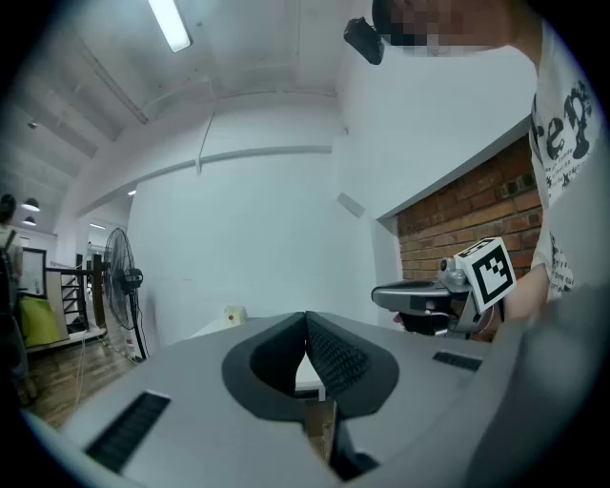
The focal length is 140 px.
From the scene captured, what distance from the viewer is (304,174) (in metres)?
1.17

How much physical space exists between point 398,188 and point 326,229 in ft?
1.92

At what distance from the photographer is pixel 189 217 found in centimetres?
105.8

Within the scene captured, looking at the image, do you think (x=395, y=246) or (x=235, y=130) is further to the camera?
(x=235, y=130)

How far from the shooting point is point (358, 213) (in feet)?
3.56

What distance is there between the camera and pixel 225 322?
2.785 ft

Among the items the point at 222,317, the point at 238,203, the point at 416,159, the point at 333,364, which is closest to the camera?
the point at 333,364

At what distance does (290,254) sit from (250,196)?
1.909ft

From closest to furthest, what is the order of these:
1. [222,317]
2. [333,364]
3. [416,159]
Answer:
[333,364]
[416,159]
[222,317]

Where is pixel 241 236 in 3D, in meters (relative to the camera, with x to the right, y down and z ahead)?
(-0.497, -0.043, 1.064)

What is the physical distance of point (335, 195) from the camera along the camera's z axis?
114.4 centimetres

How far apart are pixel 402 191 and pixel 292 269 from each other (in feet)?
2.90

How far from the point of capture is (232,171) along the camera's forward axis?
44.67 inches

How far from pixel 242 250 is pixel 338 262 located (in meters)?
0.75

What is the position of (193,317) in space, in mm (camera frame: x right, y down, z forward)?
(-938, 637, 949)

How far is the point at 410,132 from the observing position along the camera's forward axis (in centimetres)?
53.3

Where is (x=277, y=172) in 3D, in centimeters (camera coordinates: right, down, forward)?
(-23.8, -59.7, 115.5)

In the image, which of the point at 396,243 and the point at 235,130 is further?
the point at 235,130

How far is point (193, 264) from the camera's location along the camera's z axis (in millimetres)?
1010

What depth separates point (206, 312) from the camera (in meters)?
0.96

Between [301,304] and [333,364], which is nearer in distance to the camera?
[333,364]

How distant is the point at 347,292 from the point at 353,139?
1.31 m

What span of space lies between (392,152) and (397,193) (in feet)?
0.85
